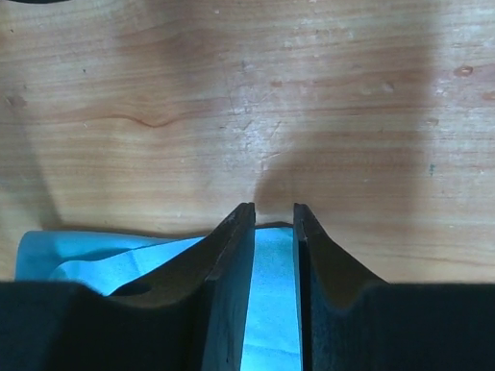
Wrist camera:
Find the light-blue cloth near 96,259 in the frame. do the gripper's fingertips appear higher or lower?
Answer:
higher
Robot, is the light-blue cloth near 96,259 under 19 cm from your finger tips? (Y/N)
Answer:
Y
